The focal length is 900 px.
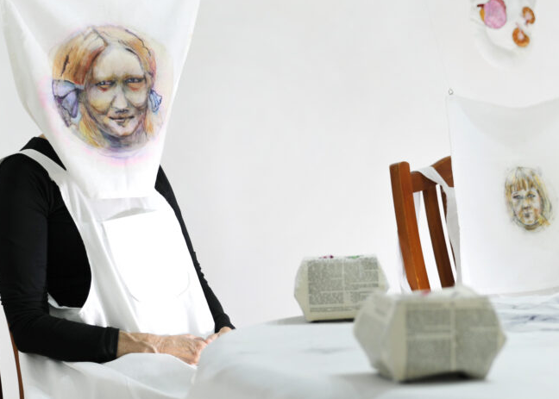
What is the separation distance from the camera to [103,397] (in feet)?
4.11

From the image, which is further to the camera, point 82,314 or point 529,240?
point 529,240

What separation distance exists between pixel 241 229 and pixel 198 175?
18 cm

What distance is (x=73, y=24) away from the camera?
1.54m

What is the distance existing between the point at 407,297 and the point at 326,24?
1.90 m

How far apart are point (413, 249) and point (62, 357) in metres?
0.61

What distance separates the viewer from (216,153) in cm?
235

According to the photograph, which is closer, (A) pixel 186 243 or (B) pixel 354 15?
(A) pixel 186 243

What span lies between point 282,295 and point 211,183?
0.35 meters

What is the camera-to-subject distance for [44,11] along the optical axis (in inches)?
60.0

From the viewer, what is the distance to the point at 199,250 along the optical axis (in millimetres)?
2337

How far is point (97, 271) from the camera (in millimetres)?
1454

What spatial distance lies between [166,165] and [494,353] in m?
1.77

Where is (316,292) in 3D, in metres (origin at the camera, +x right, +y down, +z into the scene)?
(0.04, 0.10, 0.97)

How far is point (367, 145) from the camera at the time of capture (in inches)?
97.0

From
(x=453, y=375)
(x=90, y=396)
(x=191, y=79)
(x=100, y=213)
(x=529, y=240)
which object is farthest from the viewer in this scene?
(x=191, y=79)

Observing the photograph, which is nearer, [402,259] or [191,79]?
[402,259]

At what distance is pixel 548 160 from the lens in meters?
2.00

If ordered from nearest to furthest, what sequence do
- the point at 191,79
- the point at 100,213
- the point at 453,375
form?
1. the point at 453,375
2. the point at 100,213
3. the point at 191,79

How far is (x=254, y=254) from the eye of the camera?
2370 millimetres

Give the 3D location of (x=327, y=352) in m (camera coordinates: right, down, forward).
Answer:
(0.04, 0.13, 0.76)

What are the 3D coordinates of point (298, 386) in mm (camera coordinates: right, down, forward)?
(14, 133, 639)

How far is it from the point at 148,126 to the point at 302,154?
0.88 metres
